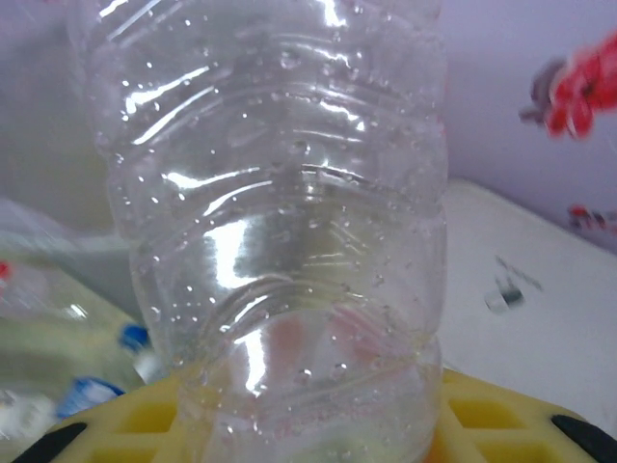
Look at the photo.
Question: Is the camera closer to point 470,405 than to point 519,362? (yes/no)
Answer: yes

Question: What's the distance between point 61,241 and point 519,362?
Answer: 0.375 m

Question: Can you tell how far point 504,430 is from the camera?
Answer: 0.058 m

